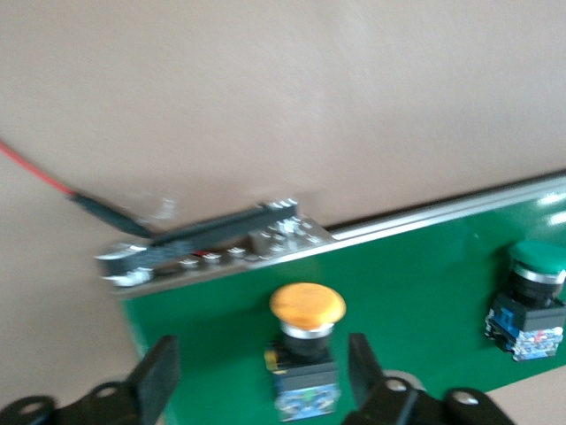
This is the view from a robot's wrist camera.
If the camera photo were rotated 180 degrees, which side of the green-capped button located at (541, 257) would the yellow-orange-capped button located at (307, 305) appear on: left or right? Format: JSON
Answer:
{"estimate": "right"}
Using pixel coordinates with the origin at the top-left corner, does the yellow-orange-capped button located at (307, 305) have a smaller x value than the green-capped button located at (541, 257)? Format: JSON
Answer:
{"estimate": "yes"}
